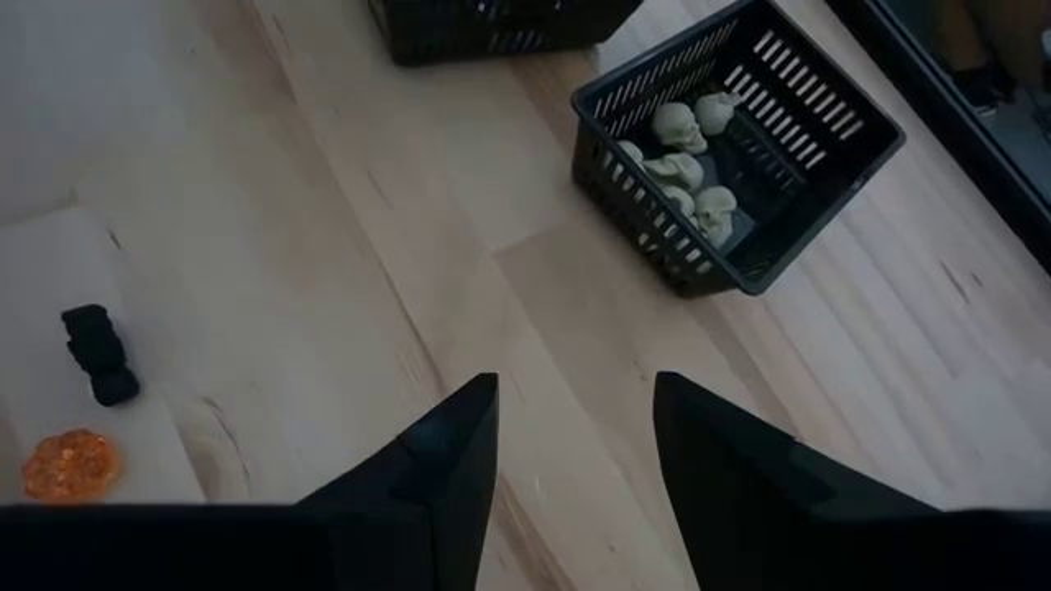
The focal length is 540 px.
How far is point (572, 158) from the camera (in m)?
0.278
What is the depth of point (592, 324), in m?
0.245
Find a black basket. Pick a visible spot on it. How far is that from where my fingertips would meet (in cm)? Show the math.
Where the fingertips would meet: pixel (583, 388), depth ≈ 10.9 cm
Black basket: pixel (812, 138), depth ≈ 30.1 cm
Ahead = object depth - fingertip depth = 30.1 - 10.9 = 19.2 cm
Right of the fingertips ≈ 14.9 cm
Down from the fingertips ≈ -10.8 cm
Total distance = √(ahead² + right² + down²) = √(19.2² + 14.9² + (-10.8)²) = 26.6 cm
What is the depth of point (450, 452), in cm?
7.0
